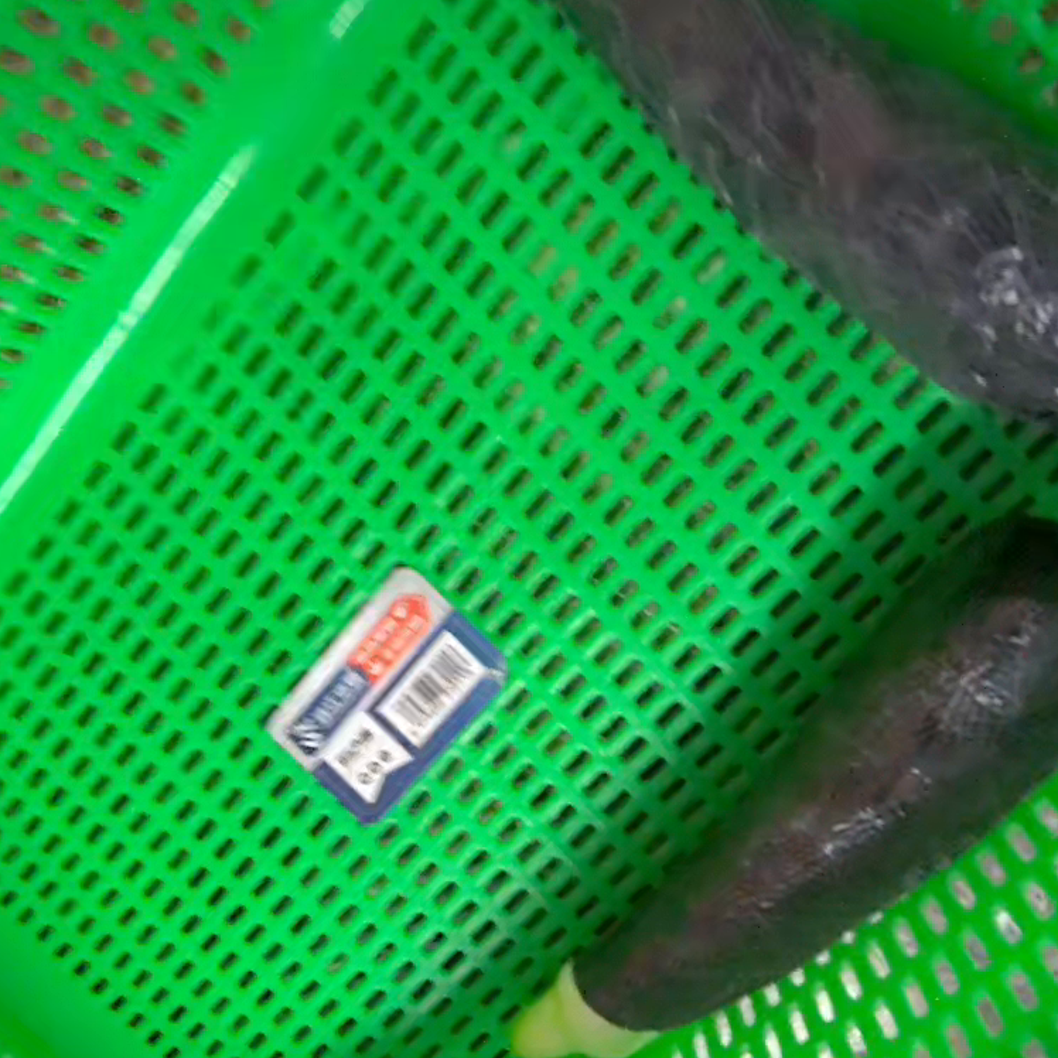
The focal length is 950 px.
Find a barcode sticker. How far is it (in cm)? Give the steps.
Pixel: (409, 673)
Edges: (313, 777), (463, 615)
Apparent size = √((463 - 313)² + (777 - 615)²) = 221 px
Actual size ≈ 5.5 cm
Depth = focal length · actual size / apparent size = 950 · 5.5 / 221 = 23.6 cm
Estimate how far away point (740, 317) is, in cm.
20.1
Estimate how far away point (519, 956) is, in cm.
23.9
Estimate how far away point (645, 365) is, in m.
0.206
